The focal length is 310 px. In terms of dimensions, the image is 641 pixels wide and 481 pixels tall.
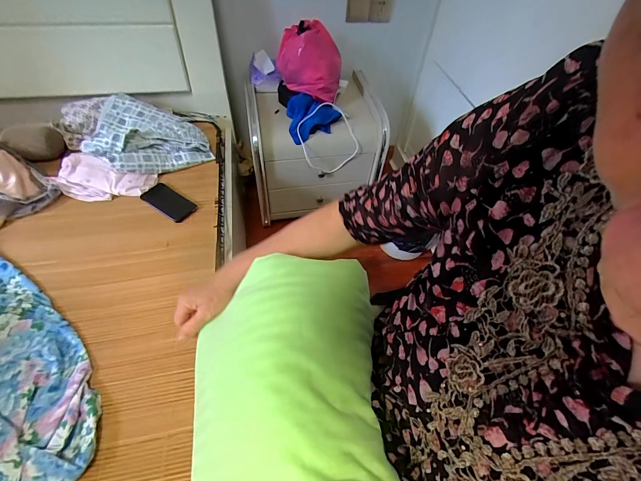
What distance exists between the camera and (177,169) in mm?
942

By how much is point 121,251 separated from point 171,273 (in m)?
0.153

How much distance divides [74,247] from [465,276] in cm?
88.5

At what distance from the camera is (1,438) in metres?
0.494

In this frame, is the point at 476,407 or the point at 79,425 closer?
the point at 476,407

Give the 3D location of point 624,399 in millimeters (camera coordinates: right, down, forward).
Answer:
(160, 83, 165)

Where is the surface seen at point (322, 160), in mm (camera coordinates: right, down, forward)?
(8, -283, 1117)

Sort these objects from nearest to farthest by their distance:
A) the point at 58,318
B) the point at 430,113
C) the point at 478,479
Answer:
the point at 478,479 < the point at 58,318 < the point at 430,113

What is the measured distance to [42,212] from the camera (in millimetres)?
829

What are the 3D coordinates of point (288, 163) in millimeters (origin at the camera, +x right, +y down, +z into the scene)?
(-111, -268, 1100)

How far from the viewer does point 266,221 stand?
133.7cm

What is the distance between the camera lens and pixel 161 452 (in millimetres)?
522

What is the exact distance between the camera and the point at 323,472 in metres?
0.261

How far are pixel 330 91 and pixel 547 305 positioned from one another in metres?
1.083

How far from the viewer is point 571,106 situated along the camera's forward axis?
0.196m

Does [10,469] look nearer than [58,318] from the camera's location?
Yes

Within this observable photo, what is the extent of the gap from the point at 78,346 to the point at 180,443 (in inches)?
11.52

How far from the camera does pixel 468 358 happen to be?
249mm

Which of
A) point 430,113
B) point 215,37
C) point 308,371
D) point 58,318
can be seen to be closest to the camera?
point 308,371

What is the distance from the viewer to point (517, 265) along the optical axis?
21.7cm

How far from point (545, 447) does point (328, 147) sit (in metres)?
1.013

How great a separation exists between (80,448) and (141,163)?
678mm

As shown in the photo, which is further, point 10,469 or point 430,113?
point 430,113
